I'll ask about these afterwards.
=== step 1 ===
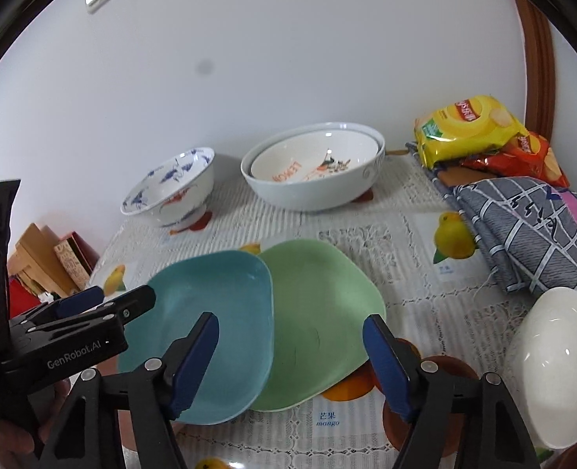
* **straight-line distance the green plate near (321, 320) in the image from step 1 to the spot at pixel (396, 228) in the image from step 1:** 13 cm
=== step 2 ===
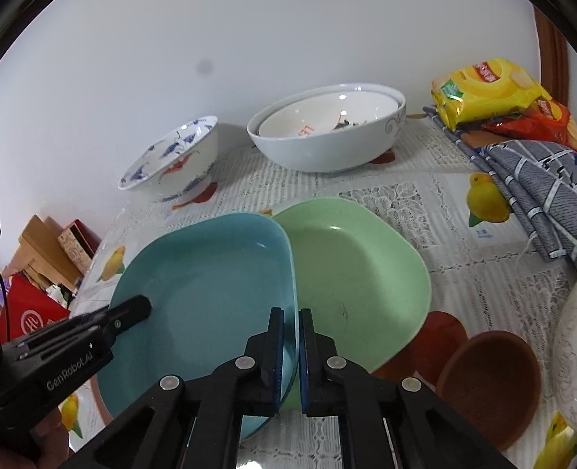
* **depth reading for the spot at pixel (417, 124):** 31 cm
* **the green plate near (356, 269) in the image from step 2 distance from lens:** 18 cm
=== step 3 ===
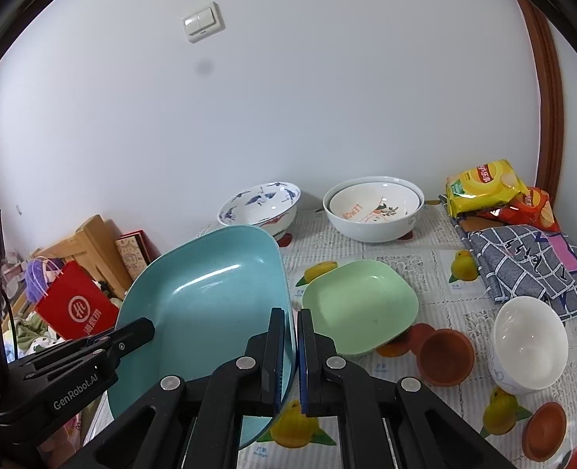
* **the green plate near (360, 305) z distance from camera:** 32 cm
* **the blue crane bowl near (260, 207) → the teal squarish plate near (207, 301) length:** 43 cm
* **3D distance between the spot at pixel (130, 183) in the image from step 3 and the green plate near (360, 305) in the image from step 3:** 75 cm
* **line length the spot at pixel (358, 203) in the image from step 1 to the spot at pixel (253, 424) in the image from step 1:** 27 cm
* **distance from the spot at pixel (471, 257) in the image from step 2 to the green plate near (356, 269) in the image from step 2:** 10 cm
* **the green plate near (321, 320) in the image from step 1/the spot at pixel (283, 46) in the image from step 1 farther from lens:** the spot at pixel (283, 46) in the image from step 1
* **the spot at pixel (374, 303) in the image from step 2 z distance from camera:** 15 cm
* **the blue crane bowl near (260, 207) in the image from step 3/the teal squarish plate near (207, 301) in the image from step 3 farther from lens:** the blue crane bowl
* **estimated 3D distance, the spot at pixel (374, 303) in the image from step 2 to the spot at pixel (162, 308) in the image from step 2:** 16 cm
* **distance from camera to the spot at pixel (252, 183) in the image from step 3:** 59 cm
